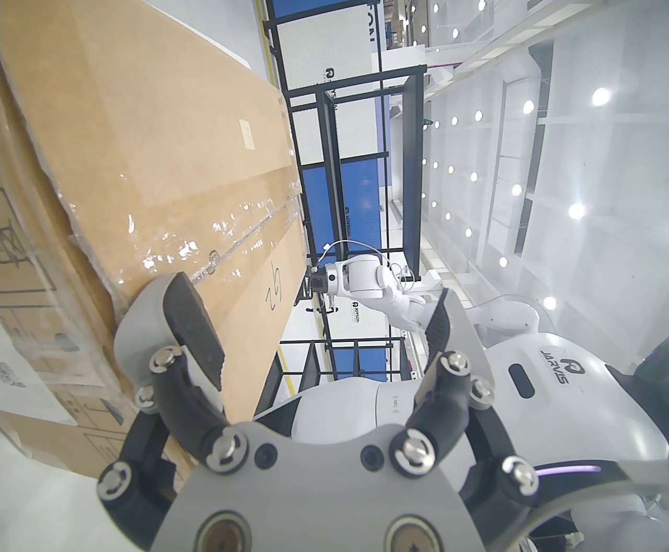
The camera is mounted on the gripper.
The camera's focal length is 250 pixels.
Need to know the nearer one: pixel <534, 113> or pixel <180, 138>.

The closer one is pixel <180, 138>.

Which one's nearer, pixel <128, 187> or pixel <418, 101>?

That's pixel <128, 187>.

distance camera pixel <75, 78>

Somewhere near 7.0 centimeters.

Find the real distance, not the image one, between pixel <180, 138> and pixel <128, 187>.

4.7 centimeters

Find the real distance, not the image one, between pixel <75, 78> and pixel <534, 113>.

About 517.7 centimeters, straight-line.

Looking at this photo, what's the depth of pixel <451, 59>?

That's 383.4 centimeters.

